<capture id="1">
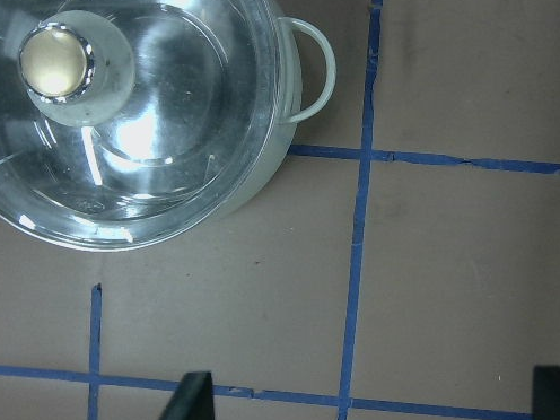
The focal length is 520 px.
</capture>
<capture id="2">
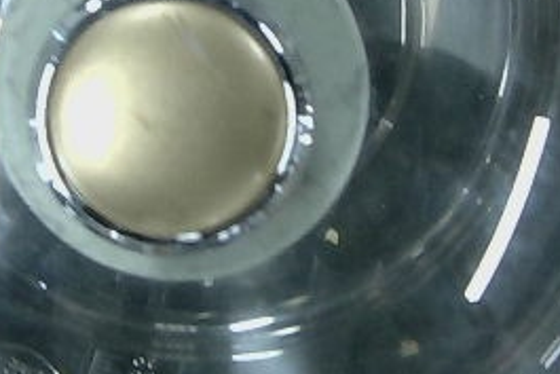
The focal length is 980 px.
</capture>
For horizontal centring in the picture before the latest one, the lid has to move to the right.
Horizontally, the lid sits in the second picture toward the left.
